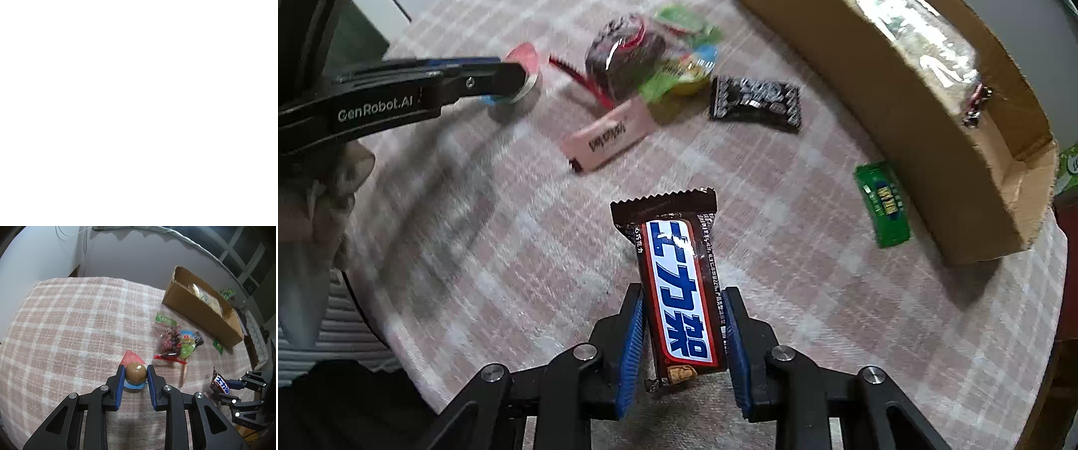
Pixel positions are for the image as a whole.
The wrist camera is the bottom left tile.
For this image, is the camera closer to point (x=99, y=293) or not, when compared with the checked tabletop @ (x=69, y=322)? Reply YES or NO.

NO.

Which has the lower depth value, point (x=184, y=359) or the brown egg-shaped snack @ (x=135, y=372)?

The brown egg-shaped snack @ (x=135, y=372).

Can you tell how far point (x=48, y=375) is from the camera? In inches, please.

About 4.1in.

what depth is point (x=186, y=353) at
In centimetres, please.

About 16.3cm.

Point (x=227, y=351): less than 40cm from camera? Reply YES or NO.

YES.

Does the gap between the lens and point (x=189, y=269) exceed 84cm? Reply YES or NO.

NO.

